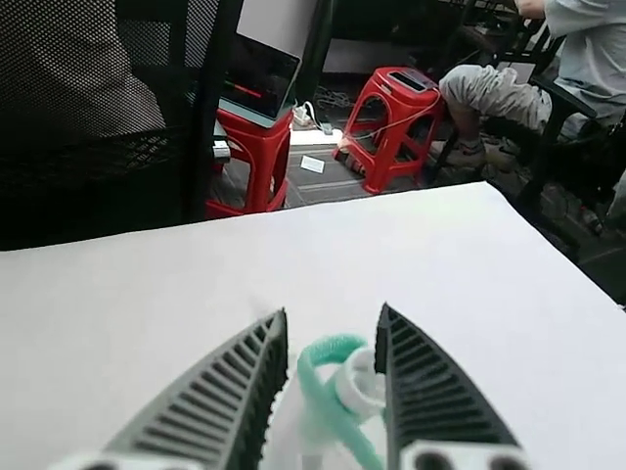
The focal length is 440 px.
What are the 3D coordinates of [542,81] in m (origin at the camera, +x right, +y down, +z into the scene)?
(0.871, -0.584, 1.693)

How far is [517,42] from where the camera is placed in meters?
1.885

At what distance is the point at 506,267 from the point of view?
1.898 feet

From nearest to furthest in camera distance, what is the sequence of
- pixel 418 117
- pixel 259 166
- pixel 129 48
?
pixel 129 48 → pixel 259 166 → pixel 418 117

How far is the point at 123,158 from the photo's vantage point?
2.194ft

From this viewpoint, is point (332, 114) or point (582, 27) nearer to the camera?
point (582, 27)

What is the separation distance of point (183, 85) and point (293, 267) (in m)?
0.345

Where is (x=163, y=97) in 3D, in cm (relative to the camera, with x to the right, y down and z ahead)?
(-22.1, -20.1, 65.0)

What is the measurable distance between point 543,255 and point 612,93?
4.386 feet

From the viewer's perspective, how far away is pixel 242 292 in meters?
0.447

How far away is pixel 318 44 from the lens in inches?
85.90

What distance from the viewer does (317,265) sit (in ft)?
1.640

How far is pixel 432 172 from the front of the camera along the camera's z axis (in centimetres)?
221.1

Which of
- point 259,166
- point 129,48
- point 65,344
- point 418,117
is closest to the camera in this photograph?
point 65,344

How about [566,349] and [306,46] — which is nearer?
[566,349]

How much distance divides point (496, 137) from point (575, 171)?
1.229 feet

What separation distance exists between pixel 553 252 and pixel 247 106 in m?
1.051

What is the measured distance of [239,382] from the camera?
98mm

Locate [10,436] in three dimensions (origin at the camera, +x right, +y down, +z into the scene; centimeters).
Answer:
(-21.3, 14.1, 30.7)

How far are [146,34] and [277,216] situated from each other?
298mm

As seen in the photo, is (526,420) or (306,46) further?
(306,46)

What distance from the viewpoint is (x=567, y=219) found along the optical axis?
2297 millimetres

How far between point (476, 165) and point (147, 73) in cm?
192.9
